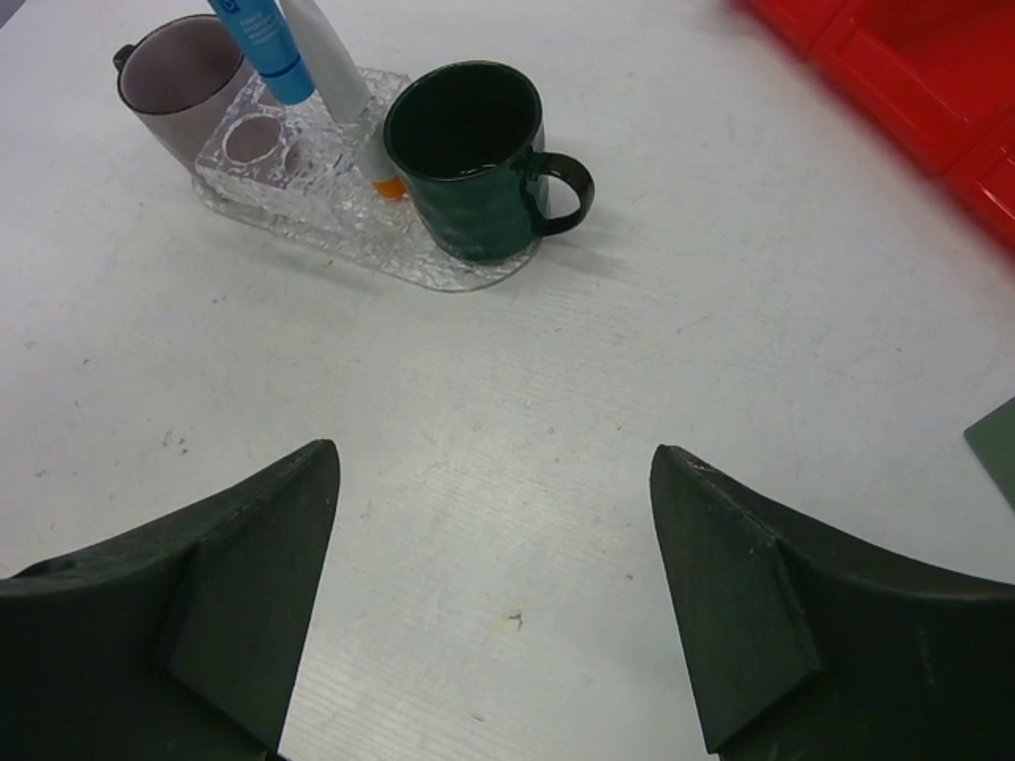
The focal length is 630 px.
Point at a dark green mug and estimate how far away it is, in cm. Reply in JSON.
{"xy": [463, 133], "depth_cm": 39.4}
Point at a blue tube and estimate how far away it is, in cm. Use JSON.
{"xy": [256, 22], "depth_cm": 33.2}
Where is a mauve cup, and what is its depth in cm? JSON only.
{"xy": [184, 72], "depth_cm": 43.7}
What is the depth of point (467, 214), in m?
0.349
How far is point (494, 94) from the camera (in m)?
0.366
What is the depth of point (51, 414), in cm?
41.5
